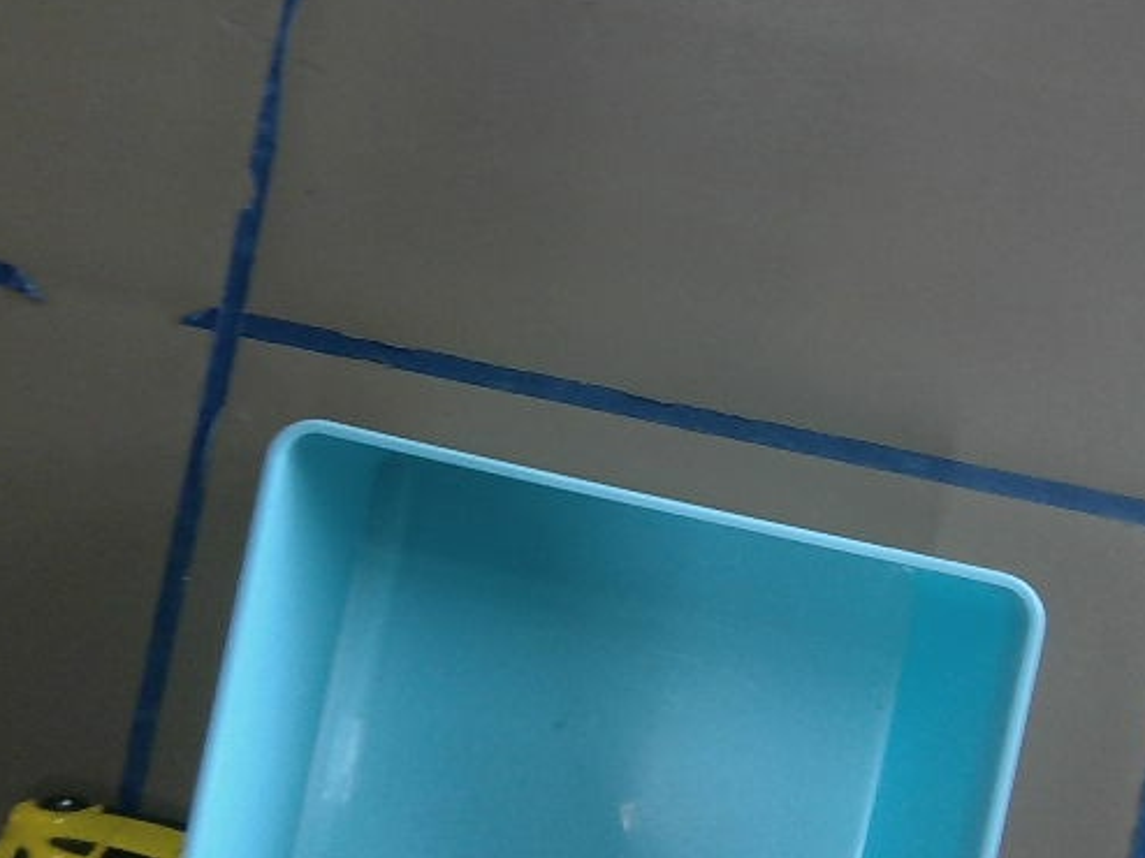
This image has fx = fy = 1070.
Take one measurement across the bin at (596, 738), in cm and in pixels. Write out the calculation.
Real size ≈ 24.8 cm
Opposite edges: (217, 689), (999, 854)
Apparent size = √((999 - 217)² + (854 - 689)²) = 799 px
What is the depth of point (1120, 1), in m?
0.440
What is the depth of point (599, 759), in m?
0.434
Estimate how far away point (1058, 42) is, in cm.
44.0
